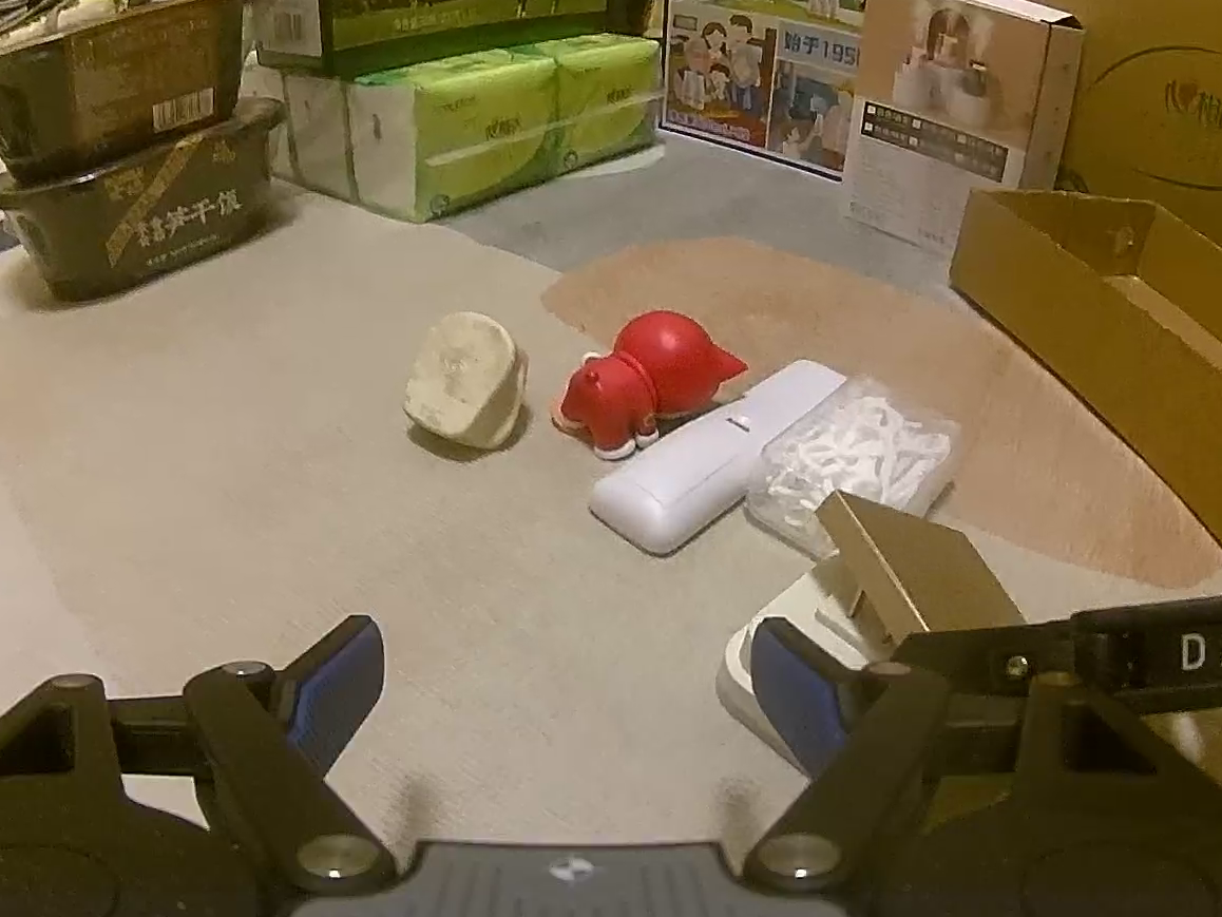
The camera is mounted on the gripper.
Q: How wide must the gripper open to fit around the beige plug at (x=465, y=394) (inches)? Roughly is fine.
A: My estimate is 2 in.
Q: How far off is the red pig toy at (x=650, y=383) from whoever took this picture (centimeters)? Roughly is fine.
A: About 30 cm.
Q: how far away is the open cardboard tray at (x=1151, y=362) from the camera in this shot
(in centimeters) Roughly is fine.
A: I'd estimate 30 cm.
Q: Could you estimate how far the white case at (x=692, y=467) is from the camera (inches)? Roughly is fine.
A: Maybe 11 in.
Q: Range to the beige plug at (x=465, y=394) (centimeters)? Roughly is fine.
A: Roughly 30 cm from the viewpoint.
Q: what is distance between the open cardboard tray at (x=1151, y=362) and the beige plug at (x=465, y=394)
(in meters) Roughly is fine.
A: About 0.31 m.
